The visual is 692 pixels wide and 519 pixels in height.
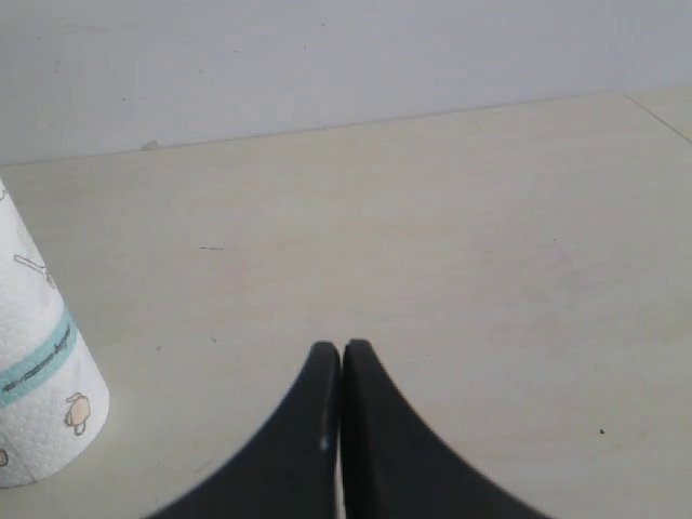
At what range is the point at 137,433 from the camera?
325mm

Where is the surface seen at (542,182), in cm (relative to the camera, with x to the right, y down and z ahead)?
(19.1, -5.3, 51.8)

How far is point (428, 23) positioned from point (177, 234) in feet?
1.199

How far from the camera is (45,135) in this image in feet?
2.170

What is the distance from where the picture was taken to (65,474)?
1.009 ft

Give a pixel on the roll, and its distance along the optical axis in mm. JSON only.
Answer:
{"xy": [34, 400], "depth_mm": 286}

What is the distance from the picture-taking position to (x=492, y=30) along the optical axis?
62.1 cm

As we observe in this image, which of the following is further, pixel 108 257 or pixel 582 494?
pixel 108 257

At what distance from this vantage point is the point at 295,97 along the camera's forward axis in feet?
2.141

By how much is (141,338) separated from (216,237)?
0.427ft

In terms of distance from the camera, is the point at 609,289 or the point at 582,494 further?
the point at 609,289

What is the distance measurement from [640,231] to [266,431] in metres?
0.441

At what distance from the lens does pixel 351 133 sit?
2.162ft

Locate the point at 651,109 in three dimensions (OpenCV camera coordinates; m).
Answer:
(0.357, -0.148, 0.626)

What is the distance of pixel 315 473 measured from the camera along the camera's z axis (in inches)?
2.70

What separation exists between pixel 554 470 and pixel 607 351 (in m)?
0.097

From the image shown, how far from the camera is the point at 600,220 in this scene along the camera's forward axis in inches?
18.00

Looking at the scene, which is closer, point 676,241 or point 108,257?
point 676,241
